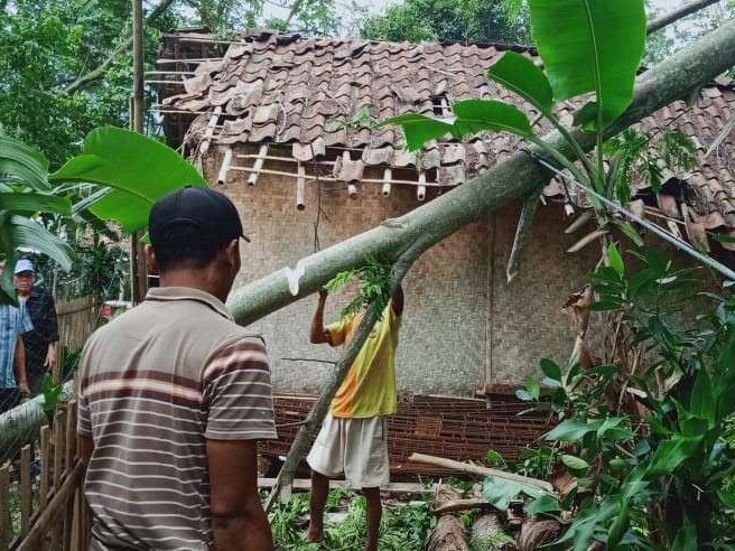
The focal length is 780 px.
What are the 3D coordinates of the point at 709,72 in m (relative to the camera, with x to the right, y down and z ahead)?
(1.43, -0.85, 3.15)

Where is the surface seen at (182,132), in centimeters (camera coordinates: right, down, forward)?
(-160, -124, 701)

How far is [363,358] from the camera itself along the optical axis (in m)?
4.52

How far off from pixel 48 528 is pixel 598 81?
94.0 inches

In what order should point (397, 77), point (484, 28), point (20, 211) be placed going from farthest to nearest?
1. point (484, 28)
2. point (397, 77)
3. point (20, 211)

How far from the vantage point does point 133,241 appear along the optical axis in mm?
3389

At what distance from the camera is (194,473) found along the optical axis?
1.68 m

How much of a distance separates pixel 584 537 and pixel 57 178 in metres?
2.16

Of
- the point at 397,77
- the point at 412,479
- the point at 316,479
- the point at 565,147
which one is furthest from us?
the point at 397,77

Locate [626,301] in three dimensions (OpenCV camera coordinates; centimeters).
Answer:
(94, 10, 276)

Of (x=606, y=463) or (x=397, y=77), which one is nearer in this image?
(x=606, y=463)

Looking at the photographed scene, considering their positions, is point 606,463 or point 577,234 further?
point 577,234

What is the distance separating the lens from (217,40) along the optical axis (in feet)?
24.0

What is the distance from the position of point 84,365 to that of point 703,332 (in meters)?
2.25

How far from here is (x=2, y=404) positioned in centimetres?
475

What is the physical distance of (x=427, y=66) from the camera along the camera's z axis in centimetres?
729

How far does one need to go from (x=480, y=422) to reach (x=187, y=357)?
4642mm

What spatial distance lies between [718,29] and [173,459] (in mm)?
2835

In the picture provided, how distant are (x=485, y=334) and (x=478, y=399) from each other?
0.51 m

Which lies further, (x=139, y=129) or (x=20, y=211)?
(x=139, y=129)

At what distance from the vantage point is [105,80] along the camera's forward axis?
13.0 m

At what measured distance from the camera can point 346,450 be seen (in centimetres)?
461

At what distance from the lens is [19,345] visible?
536cm
